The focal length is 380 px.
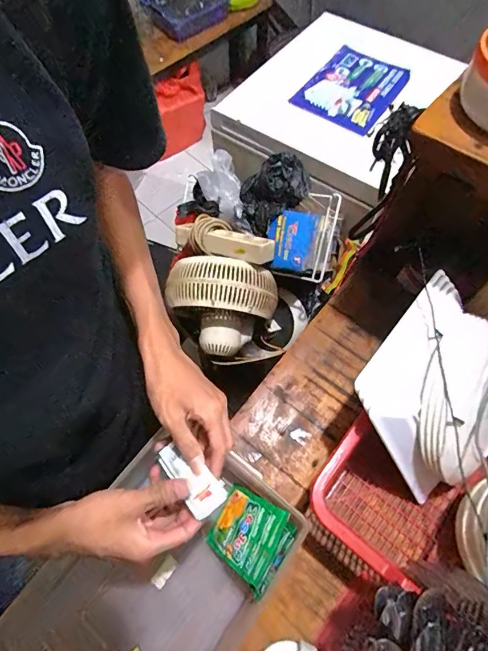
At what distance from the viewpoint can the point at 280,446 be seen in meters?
0.519

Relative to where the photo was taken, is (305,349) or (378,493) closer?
(378,493)

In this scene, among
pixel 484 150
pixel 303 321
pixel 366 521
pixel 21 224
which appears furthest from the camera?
pixel 303 321

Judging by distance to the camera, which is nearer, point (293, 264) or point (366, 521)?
point (366, 521)

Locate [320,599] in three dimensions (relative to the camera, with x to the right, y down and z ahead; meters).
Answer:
(0.089, 0.319, 0.444)

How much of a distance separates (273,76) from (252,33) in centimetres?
106.1

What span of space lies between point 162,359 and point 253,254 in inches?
16.95

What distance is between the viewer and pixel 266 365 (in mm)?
1019

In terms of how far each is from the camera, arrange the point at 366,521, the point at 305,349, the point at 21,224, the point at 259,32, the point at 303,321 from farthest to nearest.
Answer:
the point at 259,32
the point at 303,321
the point at 305,349
the point at 366,521
the point at 21,224

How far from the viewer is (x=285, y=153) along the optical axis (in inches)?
30.57

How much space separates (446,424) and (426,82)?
1.024 meters

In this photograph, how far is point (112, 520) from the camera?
327 mm

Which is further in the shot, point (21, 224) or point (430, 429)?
point (430, 429)

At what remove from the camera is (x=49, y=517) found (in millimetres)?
320

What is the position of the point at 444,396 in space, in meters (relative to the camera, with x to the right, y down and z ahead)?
(0.204, 0.072, 0.388)

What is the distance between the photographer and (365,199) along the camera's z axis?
0.821m

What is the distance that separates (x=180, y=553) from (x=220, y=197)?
0.661 metres

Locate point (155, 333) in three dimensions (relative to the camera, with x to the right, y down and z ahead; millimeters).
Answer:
(-88, 8, 381)

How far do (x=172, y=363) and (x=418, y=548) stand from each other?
0.379 metres

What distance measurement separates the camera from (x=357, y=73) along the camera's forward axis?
983mm

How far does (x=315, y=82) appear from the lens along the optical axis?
96.6 cm

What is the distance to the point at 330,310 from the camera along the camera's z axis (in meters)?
0.612

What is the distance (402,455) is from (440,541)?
15.3cm
